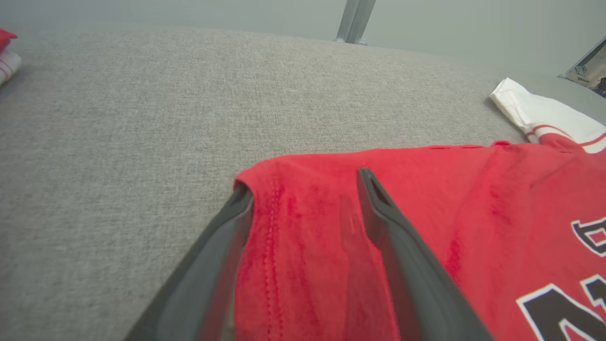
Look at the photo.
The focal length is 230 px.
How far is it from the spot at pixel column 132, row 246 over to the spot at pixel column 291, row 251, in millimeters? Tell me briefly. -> Close to 67 millimeters.
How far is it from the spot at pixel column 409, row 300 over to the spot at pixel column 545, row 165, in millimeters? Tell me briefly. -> Close to 163 millimeters.
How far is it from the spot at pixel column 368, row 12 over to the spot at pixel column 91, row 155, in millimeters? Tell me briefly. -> Close to 616 millimeters.
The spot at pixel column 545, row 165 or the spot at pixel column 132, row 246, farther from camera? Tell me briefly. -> That's the spot at pixel column 545, row 165.
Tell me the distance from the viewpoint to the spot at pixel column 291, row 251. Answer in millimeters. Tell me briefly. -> I'd say 100 millimeters.
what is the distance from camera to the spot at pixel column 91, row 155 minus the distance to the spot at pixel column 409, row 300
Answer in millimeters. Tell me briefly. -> Depth difference is 56 millimeters.
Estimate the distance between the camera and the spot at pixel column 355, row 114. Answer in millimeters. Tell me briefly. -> 177 millimeters from the camera.
